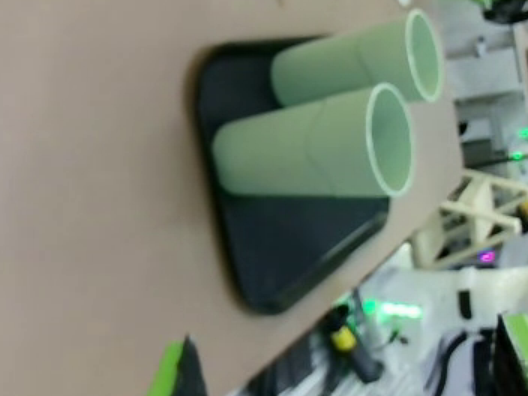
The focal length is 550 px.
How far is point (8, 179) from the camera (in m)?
0.313
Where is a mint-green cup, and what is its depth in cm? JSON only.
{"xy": [338, 146], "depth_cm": 39.4}
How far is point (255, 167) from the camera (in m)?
0.445
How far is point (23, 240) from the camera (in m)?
0.316
